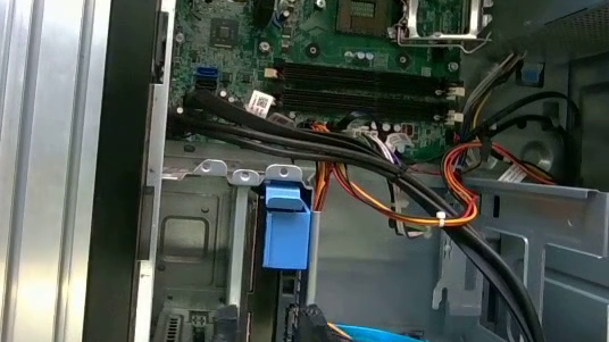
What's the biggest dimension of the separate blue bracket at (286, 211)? about 1.5 in
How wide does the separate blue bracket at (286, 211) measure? about 0.8 in
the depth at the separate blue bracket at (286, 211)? about 8.3 in
